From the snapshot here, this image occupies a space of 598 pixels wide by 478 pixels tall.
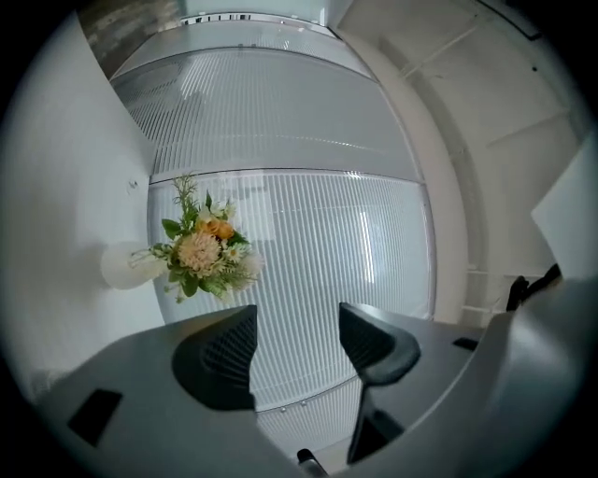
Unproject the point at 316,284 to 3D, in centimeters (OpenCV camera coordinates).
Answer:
(6.5, 17.3, 51.9)

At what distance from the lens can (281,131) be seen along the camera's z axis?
1.625 feet

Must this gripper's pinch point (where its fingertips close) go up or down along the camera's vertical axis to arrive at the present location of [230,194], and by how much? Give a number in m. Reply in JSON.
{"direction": "up", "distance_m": 0.203}

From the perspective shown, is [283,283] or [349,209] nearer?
[283,283]

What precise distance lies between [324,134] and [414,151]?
80.7 centimetres

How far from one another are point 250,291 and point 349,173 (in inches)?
25.07

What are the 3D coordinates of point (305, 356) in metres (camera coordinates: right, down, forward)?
(0.025, 0.497, 0.495)

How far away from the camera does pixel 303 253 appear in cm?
50.7

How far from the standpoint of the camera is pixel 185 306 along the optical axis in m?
0.377

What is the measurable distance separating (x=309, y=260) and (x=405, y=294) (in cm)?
66.9

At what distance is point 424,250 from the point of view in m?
0.763

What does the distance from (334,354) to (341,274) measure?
389 mm

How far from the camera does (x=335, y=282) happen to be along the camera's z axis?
0.545m

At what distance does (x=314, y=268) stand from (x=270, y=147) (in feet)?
1.626

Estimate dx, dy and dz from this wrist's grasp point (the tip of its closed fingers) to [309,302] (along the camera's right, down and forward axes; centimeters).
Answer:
(3.3, 19.2, 39.9)

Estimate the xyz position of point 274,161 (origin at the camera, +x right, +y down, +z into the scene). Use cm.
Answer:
(-9.3, -29.1, 48.2)

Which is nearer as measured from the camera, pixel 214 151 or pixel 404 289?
pixel 214 151

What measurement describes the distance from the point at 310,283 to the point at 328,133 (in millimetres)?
668

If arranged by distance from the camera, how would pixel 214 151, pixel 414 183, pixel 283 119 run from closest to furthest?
pixel 214 151 < pixel 283 119 < pixel 414 183

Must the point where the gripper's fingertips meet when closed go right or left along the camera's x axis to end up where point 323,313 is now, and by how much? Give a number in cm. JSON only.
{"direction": "right", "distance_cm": 9.1}

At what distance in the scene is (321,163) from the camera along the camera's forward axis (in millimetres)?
543

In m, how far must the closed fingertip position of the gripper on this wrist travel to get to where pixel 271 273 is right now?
0.381

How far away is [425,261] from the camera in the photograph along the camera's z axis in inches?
30.11

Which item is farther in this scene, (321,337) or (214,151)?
(321,337)

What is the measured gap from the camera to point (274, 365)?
0.454m

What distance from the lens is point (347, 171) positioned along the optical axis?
0.582 meters

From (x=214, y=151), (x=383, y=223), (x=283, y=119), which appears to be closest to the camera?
(x=214, y=151)
